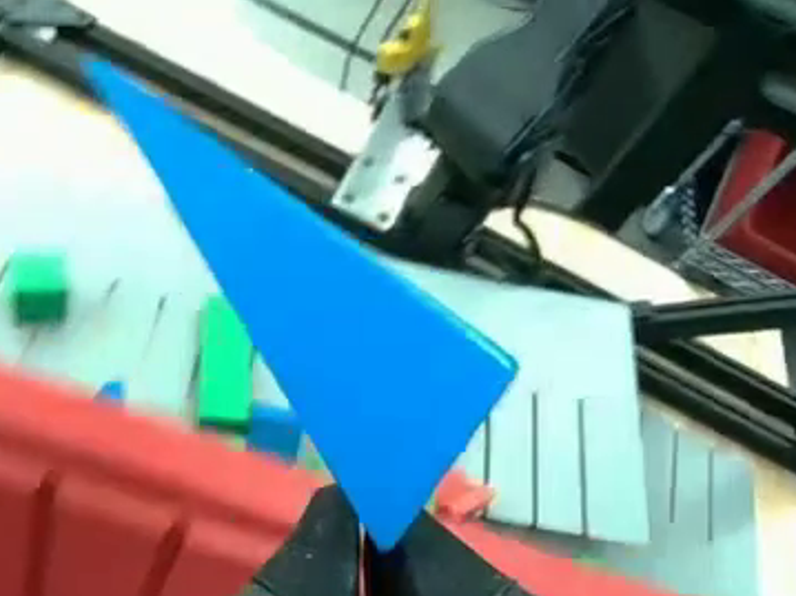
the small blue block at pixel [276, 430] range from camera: 0.41 meters
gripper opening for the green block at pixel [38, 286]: 0.03 meters
